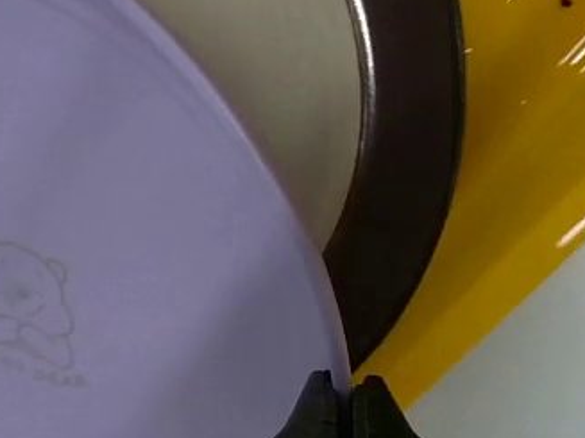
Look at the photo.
If I'm looking through this camera, how far away is point (156, 34) in cm?
12.4 cm
At what distance from the camera does point (569, 376) appear in cm?
22.2 cm
How big is the depth gap between point (390, 277) and point (92, 86) in cm?
3.0 cm
Can you tell me whether point (56, 299) or point (249, 195) is closer to the camera?
point (249, 195)
What is the depth value of point (36, 185) in cm?
15.7 cm
I'm wondering how far point (569, 376) is from point (56, 299). (in cm)
16.0 cm
